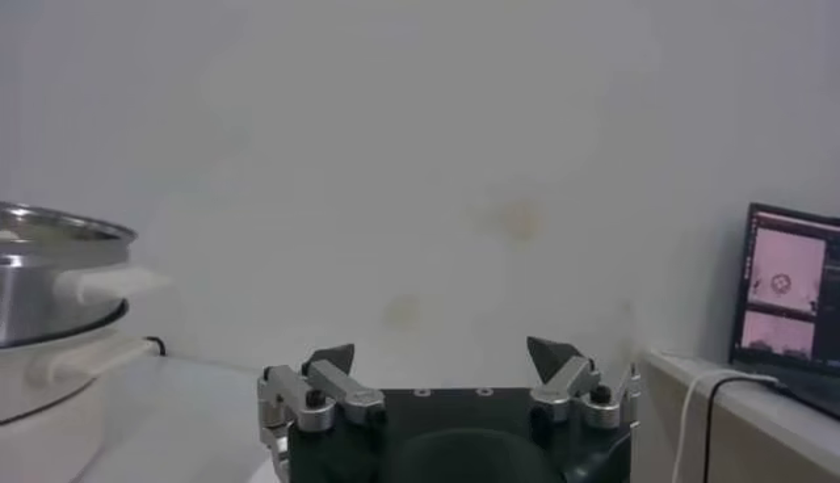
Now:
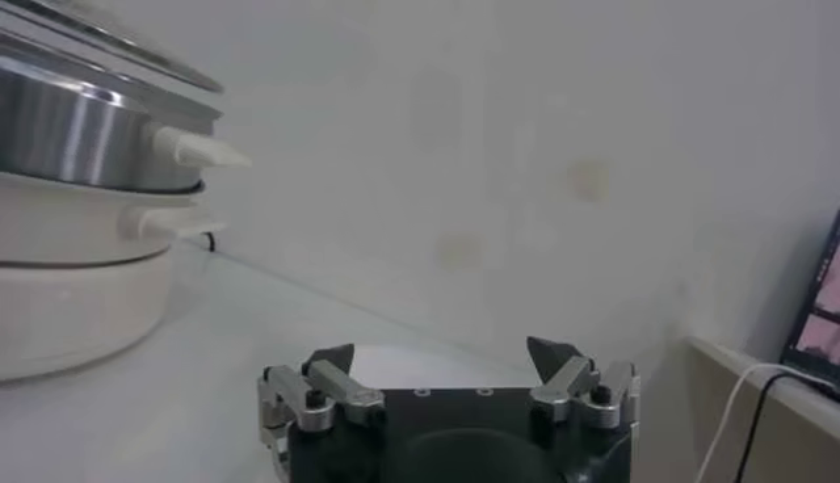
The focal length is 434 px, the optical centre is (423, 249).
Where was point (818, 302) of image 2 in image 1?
[750, 298]
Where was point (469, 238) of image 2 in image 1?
[415, 296]
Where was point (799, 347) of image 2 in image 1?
[744, 344]
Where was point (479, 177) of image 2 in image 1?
[414, 237]
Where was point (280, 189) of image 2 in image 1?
[223, 281]
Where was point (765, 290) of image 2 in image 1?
[703, 295]
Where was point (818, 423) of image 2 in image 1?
[757, 426]
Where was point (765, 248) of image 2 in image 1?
[693, 256]
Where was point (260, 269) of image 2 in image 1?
[215, 364]
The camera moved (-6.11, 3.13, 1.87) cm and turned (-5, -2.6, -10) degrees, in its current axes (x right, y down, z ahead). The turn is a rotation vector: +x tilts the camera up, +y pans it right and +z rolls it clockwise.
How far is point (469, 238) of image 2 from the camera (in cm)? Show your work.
Match in image 1: (415, 296)
Lens distortion: small
With the camera's turn undone = (415, 296) rotated by (5, 2.6, 10) degrees = (430, 258)
Parallax in x = 430 - 469 = -39 px
Pixels from centre = 430 - 423 = 7 px
Depth = (focal length · move right - pixels from centre · move ahead) / parallax = (434 · (-6.11) - 7 · 1.87) / (-39) = (-2651.74 - 13.09) / (-39) = -2664.83 / (-39) = 68.3 cm
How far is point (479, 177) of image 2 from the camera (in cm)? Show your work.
Match in image 1: (414, 237)
Lens distortion: small
With the camera's turn undone = (414, 237) rotated by (5, 2.6, 10) degrees = (439, 199)
Parallax in x = 439 - 479 = -40 px
Pixels from centre = 439 - 423 = 16 px
Depth = (focal length · move right - pixels from centre · move ahead) / parallax = (434 · (-6.11) - 16 · 1.87) / (-40) = (-2651.74 - 29.92) / (-40) = -2681.66 / (-40) = 67.0 cm
